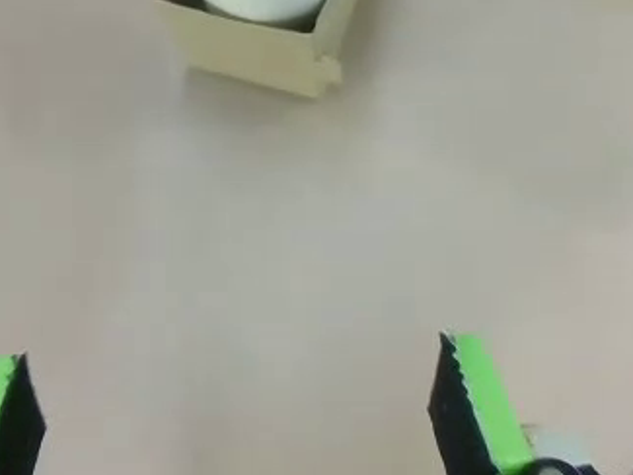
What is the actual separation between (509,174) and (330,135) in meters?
0.10

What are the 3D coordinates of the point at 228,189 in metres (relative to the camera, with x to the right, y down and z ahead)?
(-0.049, -0.027, 0.395)

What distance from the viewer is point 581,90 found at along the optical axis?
39.9 centimetres

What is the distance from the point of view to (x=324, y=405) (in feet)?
1.24

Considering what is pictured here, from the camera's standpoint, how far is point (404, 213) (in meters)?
0.39

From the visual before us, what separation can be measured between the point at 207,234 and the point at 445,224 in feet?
0.44

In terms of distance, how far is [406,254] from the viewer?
1.275 feet

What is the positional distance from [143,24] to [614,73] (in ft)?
0.96

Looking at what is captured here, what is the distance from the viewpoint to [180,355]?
384 mm

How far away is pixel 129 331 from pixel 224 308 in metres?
0.06

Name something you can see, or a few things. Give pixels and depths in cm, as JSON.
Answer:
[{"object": "carrier", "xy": [258, 34], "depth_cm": 31.4}]

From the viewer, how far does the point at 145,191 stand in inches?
15.60

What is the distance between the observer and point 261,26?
0.31 m

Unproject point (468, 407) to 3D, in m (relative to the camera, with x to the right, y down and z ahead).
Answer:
(0.027, 0.030, 0.119)

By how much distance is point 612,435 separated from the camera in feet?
1.23
